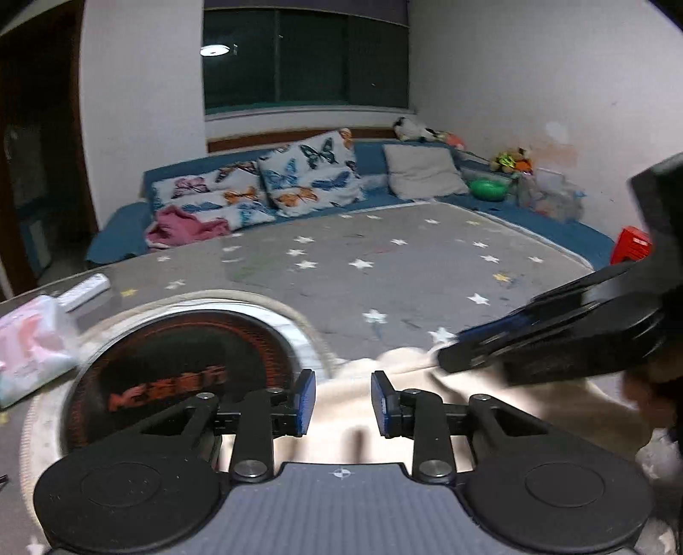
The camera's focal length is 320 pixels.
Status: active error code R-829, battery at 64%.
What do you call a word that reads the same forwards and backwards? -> A palindrome
Distance of the cream garment at column 363, row 410 from camera < 30 centimeters? -> yes
From this vantage point, how far off is the round hotplate at column 179, row 363? In cm, please. Use a full sentence. -> The scene depth at the round hotplate at column 179, row 363 is 26.0 centimeters.
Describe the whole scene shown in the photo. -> A black gripper with blue-tipped jaws reaches over a grey table covered with white stars, where a cream piece of fabric lies beside a round black panel. A second dark gripper comes in from the right. Behind the table is a blue sofa with butterfly-print cushions, under a dark window in a pale-walled room.
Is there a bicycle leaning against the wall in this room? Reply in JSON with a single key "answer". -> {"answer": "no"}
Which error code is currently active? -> The active error code is R-829.
I'm checking: the star-patterned table at column 384, row 264 further than 70 centimeters from the camera? -> no
